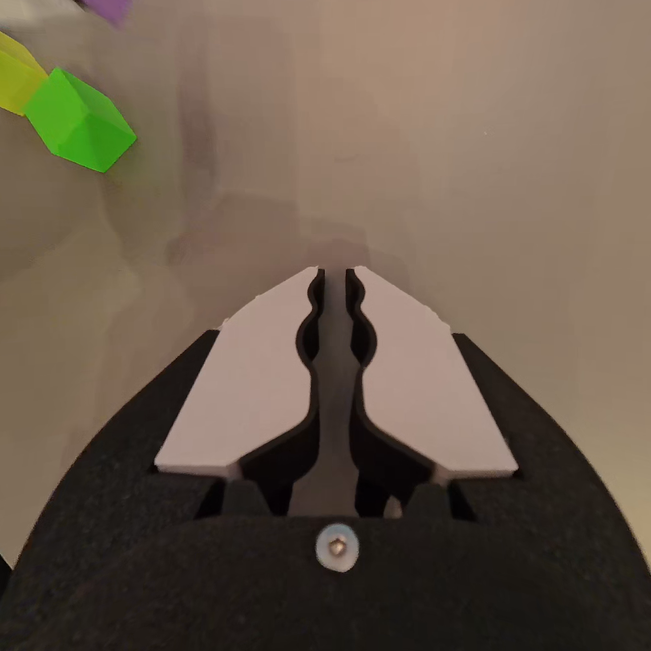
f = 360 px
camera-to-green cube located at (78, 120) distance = 14.2cm.
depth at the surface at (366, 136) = 13.8cm.
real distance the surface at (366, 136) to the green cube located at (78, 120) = 11.7cm.
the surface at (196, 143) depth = 15.8cm.
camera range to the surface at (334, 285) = 14.8cm.
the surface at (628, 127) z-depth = 11.5cm.
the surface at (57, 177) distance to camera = 18.0cm.
